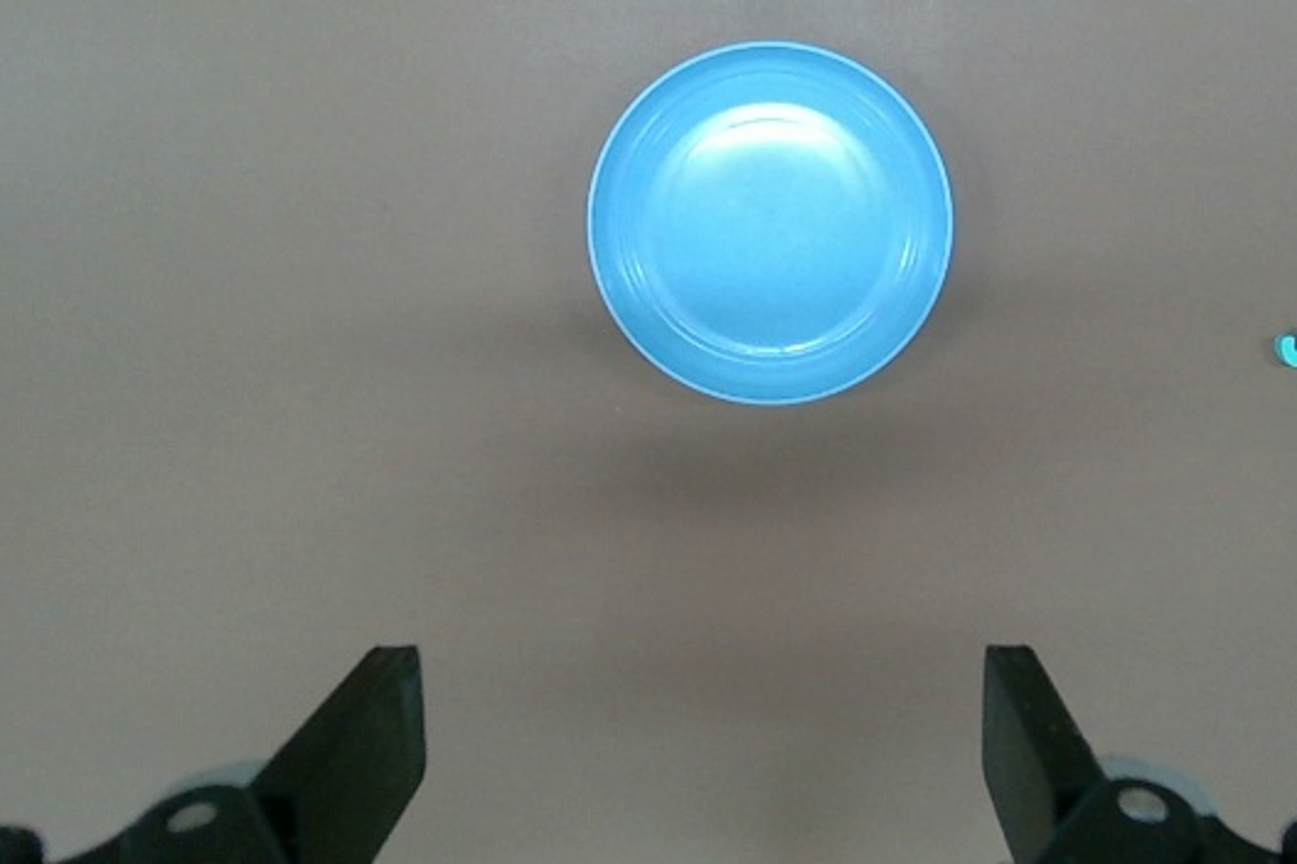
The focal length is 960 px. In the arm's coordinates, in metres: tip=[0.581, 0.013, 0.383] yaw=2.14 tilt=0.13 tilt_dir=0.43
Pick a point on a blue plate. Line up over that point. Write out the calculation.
Blue plate: pixel (771, 220)
Where the gripper would land: (758, 269)
Error right in the picture ≈ 0.008 m
Error up in the picture ≈ 0.028 m
Picture right, in the arm's axes = (cos(yaw), sin(yaw)) = (cos(2.14), sin(2.14)) = (-0.539, 0.842)
Picture up, in the arm's axes = (-sin(yaw), cos(yaw)) = (-0.842, -0.539)
Move = error right * picture right + error up * picture up = 0.008 * (-0.539, 0.842) + 0.028 * (-0.842, -0.539) = (-0.028, -0.008) m
Target = tip + move = (0.581, 0.013) + (-0.028, -0.008) = (0.553, 0.005) m
Distance to move = sqrt((-0.028)^2 + (-0.008)^2) = 0.029 m
Already lined up (within 0.02 m)? 0.029 >= 0.02, so no
